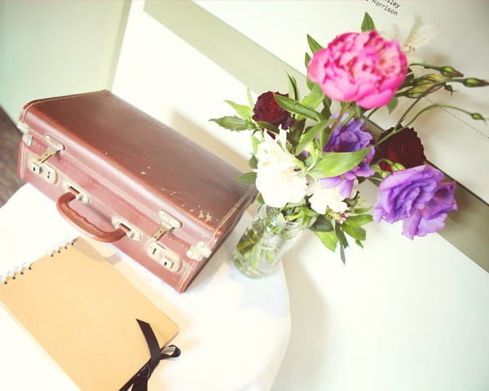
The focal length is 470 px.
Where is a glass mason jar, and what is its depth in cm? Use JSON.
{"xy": [265, 242], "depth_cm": 81.0}
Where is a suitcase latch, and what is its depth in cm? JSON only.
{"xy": [165, 225], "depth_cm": 73.5}
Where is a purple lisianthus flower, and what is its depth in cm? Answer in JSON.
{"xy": [415, 199], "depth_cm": 56.3}
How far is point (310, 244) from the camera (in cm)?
93.7
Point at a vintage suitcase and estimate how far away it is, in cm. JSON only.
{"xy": [131, 182], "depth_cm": 73.6}
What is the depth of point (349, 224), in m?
0.697
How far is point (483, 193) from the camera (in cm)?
71.6
